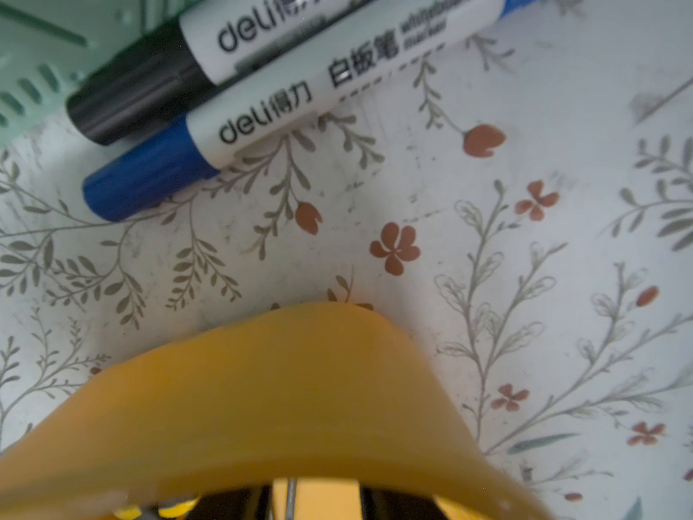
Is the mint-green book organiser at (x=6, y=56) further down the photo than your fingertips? No.
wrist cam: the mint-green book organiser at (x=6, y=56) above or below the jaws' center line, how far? 3.8 inches up.
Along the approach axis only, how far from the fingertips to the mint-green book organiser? 0.3 inches.
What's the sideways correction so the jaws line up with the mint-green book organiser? 2.6 inches left.
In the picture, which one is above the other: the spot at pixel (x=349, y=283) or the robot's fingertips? The spot at pixel (x=349, y=283).
